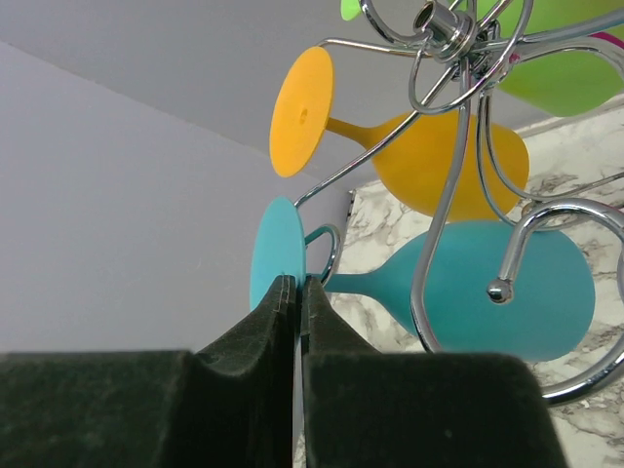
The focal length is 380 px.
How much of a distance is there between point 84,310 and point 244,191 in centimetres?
34.0

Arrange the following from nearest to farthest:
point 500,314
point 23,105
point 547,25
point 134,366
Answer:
1. point 134,366
2. point 500,314
3. point 547,25
4. point 23,105

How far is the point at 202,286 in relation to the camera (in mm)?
689

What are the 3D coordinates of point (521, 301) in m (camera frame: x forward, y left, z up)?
(0.177, -0.096, -0.030)

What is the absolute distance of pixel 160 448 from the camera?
0.029 m

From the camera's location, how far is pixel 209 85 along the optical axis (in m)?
0.578

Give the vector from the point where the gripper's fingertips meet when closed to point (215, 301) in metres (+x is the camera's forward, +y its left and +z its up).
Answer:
(0.549, 0.175, -0.099)

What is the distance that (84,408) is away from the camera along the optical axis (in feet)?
0.099

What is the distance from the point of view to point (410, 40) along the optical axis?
0.443ft

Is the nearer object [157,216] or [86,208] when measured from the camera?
[86,208]

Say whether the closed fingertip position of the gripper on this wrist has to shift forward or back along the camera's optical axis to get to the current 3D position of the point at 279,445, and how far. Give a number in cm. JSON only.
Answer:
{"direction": "back", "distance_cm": 7.5}

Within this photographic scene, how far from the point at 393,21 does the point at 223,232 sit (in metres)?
0.466

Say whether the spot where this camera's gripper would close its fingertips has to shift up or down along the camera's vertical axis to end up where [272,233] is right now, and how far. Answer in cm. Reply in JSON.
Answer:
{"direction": "up", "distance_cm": 2.1}

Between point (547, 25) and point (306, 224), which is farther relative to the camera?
point (306, 224)

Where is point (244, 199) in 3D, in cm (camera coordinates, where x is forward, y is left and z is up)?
(74.7, 13.8, 7.3)

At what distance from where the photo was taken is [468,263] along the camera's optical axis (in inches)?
6.91

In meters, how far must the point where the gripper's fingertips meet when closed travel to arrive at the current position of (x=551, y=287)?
0.122

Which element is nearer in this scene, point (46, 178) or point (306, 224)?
point (46, 178)

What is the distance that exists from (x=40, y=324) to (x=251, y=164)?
442 millimetres

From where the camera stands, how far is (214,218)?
2.345 ft

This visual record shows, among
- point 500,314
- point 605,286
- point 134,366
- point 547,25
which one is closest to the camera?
point 134,366

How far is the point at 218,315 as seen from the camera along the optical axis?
2.292 feet

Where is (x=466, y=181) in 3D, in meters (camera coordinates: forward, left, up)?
(0.273, -0.109, 0.039)

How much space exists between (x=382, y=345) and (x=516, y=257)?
0.528m

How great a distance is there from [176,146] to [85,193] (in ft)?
0.567

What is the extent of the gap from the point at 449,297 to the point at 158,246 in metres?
0.591

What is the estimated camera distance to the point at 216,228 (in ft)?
2.343
